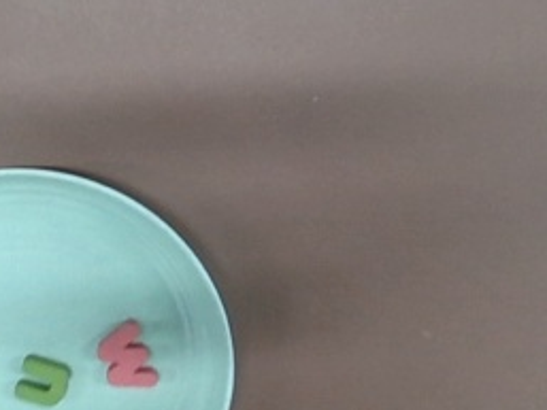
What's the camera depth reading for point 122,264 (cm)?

39.3

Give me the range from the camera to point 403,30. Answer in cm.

39.1

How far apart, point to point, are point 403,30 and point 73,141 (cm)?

16.0

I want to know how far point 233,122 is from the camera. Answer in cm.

39.1

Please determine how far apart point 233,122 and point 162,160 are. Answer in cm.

3.8

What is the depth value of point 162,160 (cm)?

39.1

